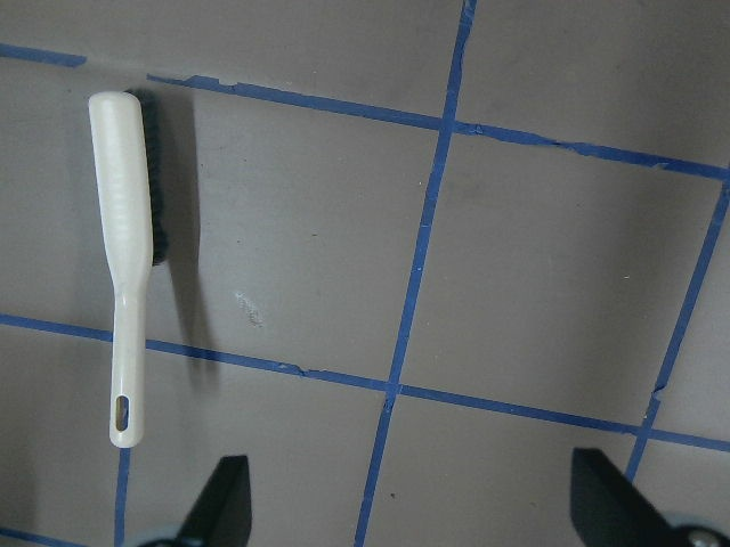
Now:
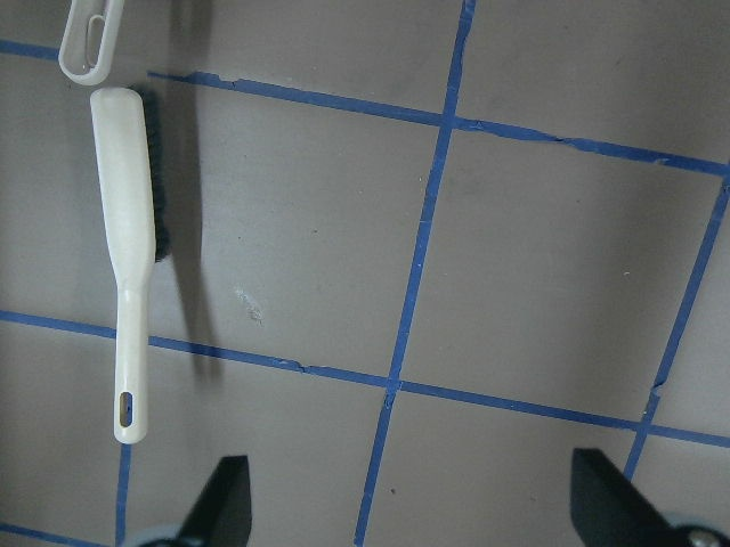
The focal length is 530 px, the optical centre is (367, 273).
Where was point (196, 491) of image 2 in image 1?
[194, 496]
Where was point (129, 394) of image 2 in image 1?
[125, 398]
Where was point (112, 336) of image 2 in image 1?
[110, 340]
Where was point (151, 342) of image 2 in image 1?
[148, 345]
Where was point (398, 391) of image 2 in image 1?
[398, 395]
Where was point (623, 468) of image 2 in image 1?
[623, 471]
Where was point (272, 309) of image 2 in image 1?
[270, 313]
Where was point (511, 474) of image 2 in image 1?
[511, 479]
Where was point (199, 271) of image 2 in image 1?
[197, 275]
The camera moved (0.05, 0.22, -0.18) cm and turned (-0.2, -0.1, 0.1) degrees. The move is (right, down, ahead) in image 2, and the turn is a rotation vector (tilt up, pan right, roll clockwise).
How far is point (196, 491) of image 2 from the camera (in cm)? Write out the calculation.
In image 1: (194, 496)
Lens distortion: small
Without the rotation = (194, 496) rotated by (0.2, 0.1, -0.1) degrees = (196, 494)
Disparity in y = 494 − 491 = 3 px, too small to triangulate
Depth by eye ≈ 53.9 cm
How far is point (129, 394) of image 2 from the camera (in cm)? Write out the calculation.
In image 1: (125, 398)
Lens distortion: small
Without the rotation = (125, 398) rotated by (0.2, 0.1, -0.1) degrees = (127, 396)
Disparity in x = 127 − 129 = -2 px, too small to triangulate
Depth by eye ≈ 44.4 cm
